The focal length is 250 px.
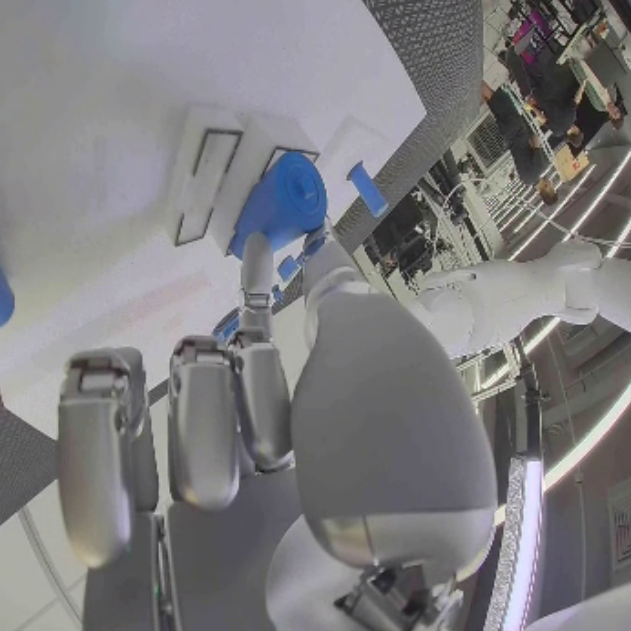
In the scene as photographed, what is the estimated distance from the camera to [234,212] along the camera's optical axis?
0.399 feet

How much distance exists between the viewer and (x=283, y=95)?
0.334 feet

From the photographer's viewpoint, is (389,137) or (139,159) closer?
(139,159)

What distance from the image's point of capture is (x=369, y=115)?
17.1cm

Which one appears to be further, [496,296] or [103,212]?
[496,296]

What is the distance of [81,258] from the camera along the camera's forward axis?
0.077 meters

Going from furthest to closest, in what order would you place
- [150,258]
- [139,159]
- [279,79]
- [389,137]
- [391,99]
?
[389,137] → [391,99] → [150,258] → [279,79] → [139,159]

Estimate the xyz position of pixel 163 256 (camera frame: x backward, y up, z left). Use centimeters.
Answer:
(-12.6, 2.9, 9.0)

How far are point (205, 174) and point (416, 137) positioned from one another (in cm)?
32.1

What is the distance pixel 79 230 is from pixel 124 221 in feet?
0.072

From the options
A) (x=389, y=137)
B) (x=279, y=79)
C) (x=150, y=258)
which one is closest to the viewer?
(x=279, y=79)

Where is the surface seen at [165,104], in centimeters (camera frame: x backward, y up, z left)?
(-6.5, 6.1, 5.2)

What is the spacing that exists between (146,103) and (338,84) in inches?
4.18

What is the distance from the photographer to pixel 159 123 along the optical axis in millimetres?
68

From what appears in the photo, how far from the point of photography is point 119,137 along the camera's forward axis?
5.9 cm

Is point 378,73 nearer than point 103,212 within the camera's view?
No

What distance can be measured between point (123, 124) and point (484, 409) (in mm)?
3325

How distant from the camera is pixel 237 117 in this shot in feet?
0.305

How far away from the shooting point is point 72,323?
9.6 cm

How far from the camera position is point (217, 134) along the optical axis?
79 millimetres

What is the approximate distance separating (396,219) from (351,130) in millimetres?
1833

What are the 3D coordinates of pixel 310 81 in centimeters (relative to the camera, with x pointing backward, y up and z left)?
(-10.6, 9.7, 0.0)

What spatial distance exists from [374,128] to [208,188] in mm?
164
